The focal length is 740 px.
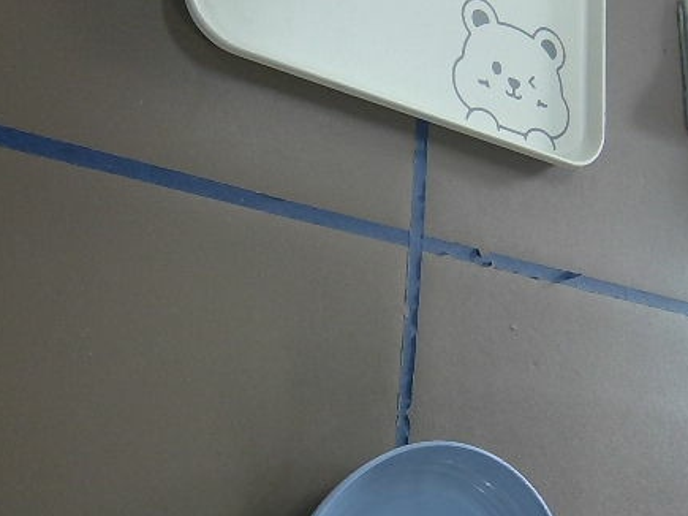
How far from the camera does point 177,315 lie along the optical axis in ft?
1.211

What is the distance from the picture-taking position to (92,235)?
1.164ft

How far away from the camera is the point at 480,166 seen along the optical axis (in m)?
0.491

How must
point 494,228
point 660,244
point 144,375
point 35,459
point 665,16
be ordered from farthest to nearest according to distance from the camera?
point 665,16, point 660,244, point 494,228, point 144,375, point 35,459

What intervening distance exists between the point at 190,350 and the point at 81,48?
0.160 metres

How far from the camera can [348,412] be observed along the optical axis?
40.8 centimetres

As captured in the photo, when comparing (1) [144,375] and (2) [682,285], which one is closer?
(1) [144,375]

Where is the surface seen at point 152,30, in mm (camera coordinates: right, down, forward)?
(-100, -118, 390)

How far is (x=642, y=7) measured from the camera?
611mm

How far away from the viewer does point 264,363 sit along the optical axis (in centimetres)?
38.8

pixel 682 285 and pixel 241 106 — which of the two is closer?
pixel 241 106

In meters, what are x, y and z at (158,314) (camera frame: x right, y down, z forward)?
(-0.093, 0.028, 0.364)

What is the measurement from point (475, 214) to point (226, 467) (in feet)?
0.748

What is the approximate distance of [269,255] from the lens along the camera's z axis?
0.402m

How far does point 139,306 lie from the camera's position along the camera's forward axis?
36.0 cm

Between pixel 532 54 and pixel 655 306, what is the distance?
8.10 inches

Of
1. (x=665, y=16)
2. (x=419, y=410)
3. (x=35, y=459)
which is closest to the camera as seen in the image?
(x=35, y=459)

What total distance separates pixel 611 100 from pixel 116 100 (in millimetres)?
374

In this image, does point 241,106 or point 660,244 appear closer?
point 241,106

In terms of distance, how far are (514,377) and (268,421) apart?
17.6 centimetres

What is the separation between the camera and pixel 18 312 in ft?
1.086

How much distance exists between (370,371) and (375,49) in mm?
196

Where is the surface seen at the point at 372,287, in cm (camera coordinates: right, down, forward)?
(1.7, 1.7, 43.1)
